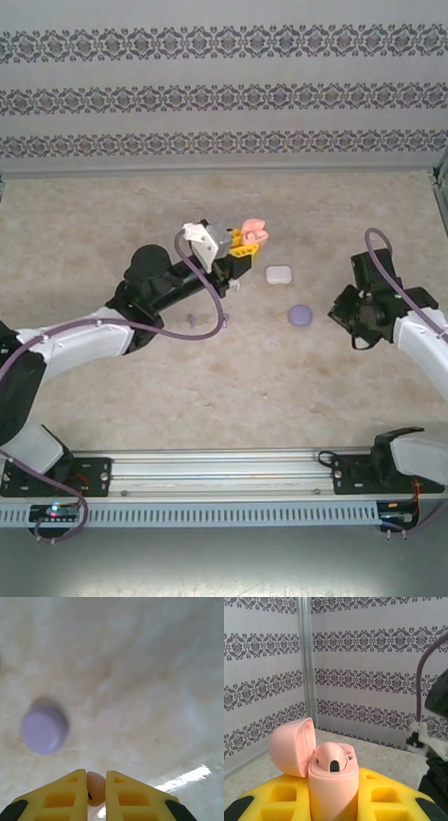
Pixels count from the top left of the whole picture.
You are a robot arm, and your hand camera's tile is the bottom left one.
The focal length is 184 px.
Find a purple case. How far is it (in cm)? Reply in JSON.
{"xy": [44, 730], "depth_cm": 17.8}
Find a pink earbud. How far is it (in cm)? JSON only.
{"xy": [96, 789], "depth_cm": 8.5}
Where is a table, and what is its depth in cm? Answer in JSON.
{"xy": [157, 667], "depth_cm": 15.4}
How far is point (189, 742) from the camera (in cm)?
15.5
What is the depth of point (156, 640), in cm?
15.1
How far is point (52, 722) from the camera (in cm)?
17.4
